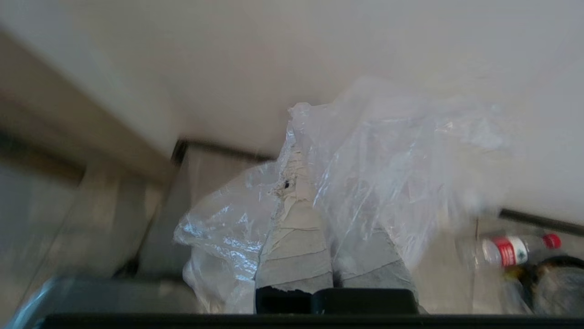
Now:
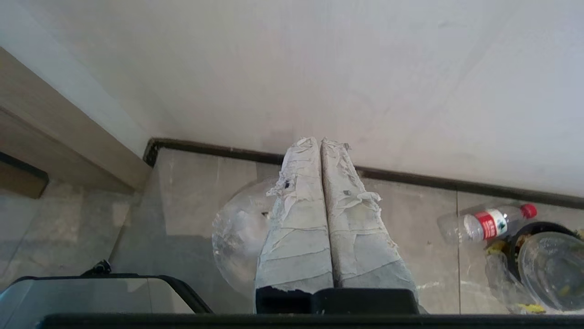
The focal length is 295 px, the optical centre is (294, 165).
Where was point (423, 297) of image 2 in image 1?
hidden
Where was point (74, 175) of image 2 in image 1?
[109, 171]
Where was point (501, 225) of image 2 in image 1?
[521, 254]
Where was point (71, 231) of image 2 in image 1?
[105, 222]
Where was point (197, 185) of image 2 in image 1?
[221, 186]
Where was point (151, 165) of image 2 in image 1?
[178, 164]
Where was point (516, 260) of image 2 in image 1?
[533, 290]
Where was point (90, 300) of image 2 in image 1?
[124, 299]
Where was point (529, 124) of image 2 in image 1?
[563, 166]
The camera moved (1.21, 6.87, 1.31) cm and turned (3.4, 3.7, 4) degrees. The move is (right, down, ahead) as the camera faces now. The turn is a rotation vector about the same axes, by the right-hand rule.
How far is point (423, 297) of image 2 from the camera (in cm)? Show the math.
In image 1: hidden, so can't triangulate
Depth ≈ 66.6 cm
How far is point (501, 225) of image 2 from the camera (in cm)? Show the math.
In image 1: (521, 254)
Lens distortion: small
Without the rotation = (521, 254) rotated by (-3.4, -3.7, -4) degrees = (502, 254)
Disparity in y = 254 - 225 = 29 px
Pixels from centre = 254 - 165 = 89 px
Depth = (focal length * move down - pixels from centre * move ahead) / disparity = (295 * 6.87 - 89 * 1.31) / 29 = (2026.65 - 116.59) / 29 = 1910.06 / 29 = 65.9 cm
